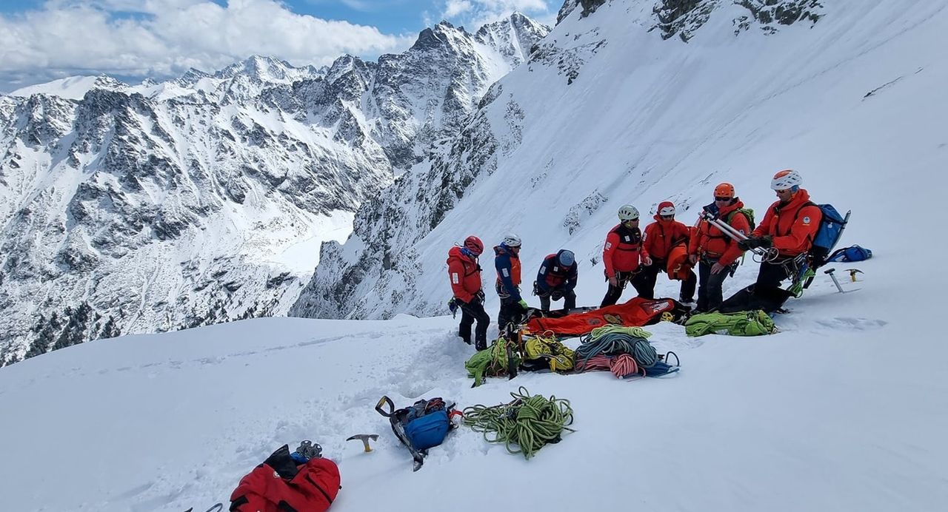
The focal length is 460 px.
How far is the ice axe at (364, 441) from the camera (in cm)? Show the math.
Endpoints: (346, 438), (378, 438)
Physical span ≈ 32.4 cm
Span in the image = 378 - 346 = 32 px
Depth = focal length · physical span / span in the image = 460 · 32.4 / 32 = 465.8 cm
